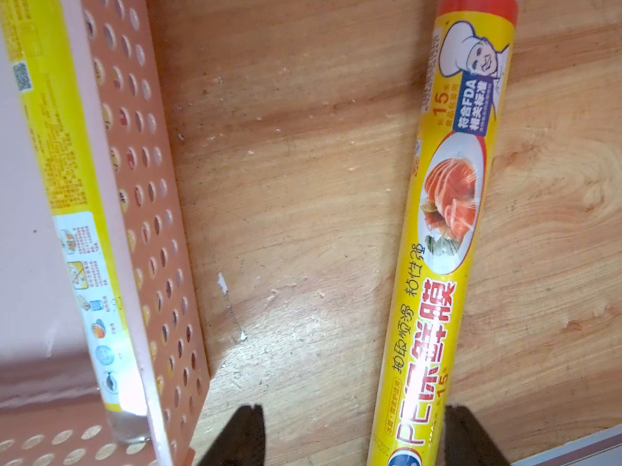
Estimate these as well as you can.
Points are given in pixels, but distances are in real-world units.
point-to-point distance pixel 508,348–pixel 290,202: 0.173 metres
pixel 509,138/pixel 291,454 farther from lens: Pixel 291,454
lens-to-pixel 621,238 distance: 0.222 metres
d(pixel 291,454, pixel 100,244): 0.175 metres
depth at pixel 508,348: 0.238 metres
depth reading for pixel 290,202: 0.221 metres
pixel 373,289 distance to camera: 0.231 metres
